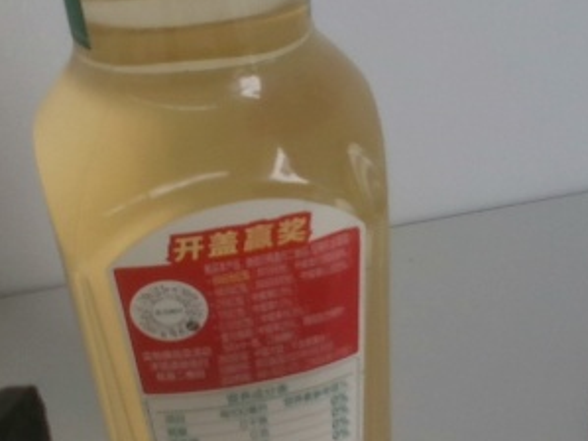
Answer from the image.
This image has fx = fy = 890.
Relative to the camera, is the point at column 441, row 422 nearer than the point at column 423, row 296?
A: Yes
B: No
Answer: A
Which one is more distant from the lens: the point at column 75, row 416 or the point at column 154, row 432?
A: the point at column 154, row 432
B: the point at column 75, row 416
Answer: B
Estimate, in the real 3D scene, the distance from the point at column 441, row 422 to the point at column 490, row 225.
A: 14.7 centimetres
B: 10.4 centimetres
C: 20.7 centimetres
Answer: B
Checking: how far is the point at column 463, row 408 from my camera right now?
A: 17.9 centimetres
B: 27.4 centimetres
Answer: B
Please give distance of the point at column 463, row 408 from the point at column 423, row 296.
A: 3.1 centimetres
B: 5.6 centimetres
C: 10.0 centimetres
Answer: B
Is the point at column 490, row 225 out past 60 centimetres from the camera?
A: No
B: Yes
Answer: A
